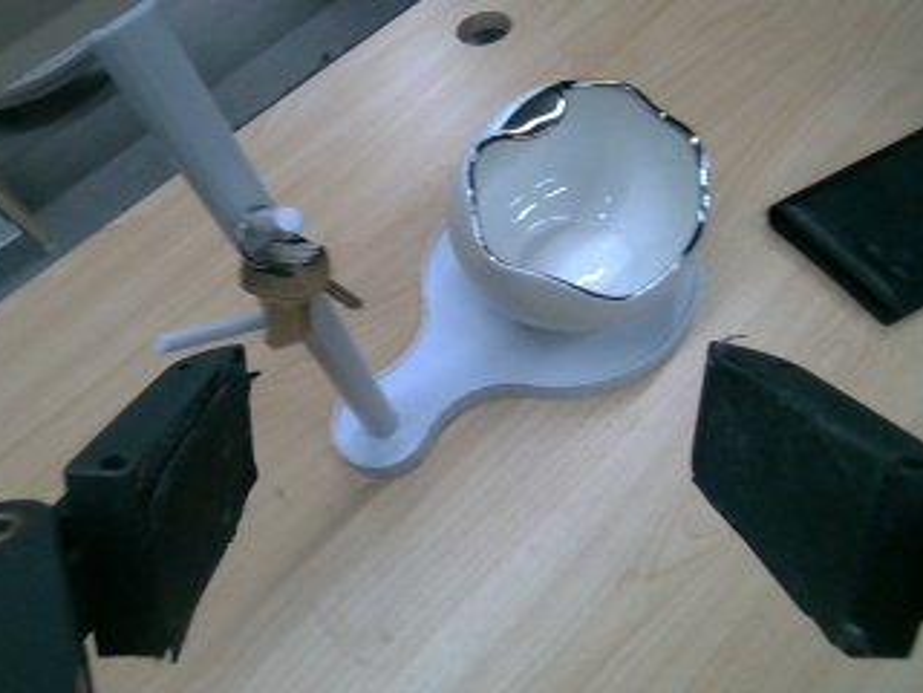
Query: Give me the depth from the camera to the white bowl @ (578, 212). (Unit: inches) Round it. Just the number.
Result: 16
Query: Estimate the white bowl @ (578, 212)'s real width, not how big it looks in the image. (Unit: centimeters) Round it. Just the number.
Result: 12
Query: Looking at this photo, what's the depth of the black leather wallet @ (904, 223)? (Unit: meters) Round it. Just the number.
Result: 0.35
